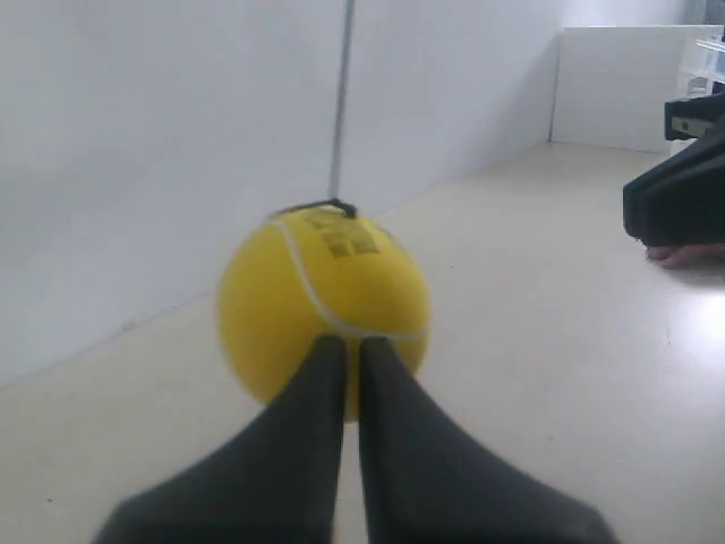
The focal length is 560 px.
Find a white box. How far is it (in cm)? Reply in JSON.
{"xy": [629, 84], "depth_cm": 108.4}
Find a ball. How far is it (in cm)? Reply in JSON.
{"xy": [324, 296], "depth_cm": 13.1}
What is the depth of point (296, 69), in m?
0.582
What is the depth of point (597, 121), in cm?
113.1
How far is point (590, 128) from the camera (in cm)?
114.1
